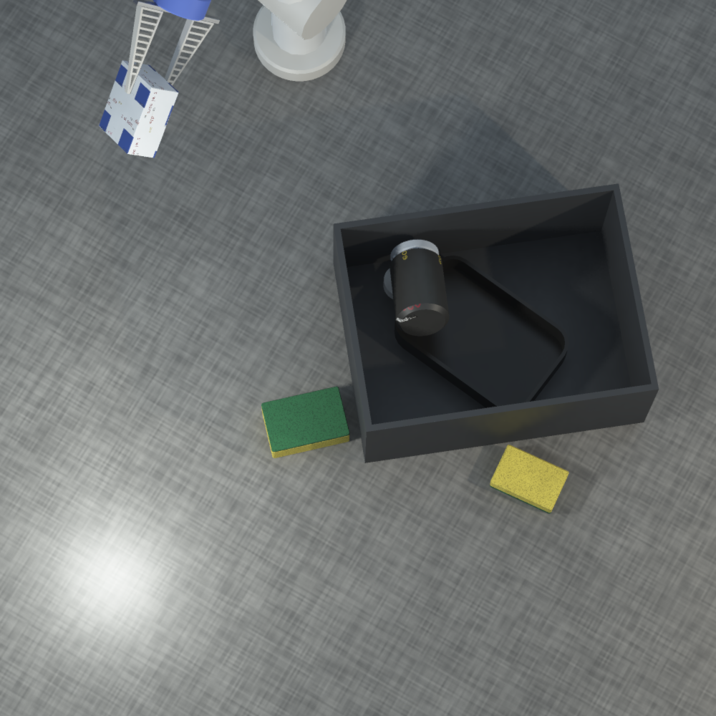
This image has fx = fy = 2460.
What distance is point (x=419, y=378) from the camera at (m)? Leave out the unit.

3.50

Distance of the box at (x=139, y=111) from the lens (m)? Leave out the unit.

3.26

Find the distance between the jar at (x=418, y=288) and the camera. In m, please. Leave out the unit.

3.38

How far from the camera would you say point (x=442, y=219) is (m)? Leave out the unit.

3.42

